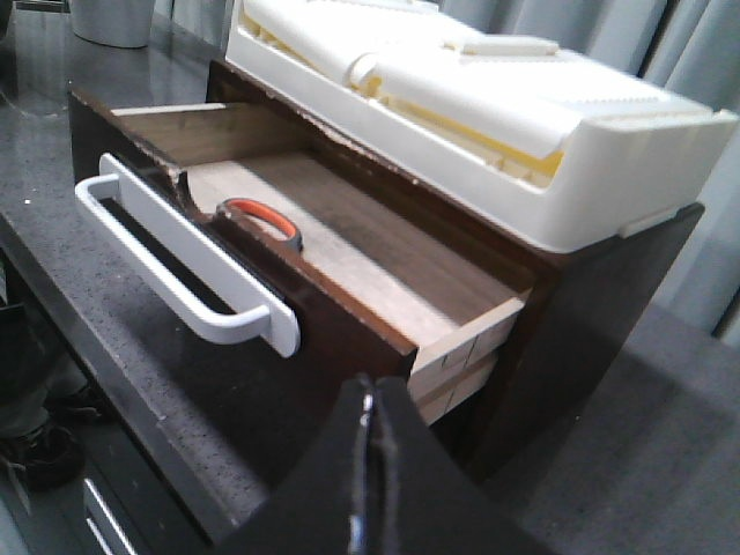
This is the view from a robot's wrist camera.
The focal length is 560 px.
Operator: Roughly how far is the scissors @ 264,209 from the white foam tray @ 496,105 in the actual scene?
Robot: 0.191 m
Operator: In terms of depth, which comes first from the camera: the white foam tray @ 496,105 or the dark brown drawer @ 335,323?
Robot: the dark brown drawer
Operator: From the camera's point of view, which is nearer: the scissors @ 264,209 or point 606,401?
Robot: the scissors @ 264,209
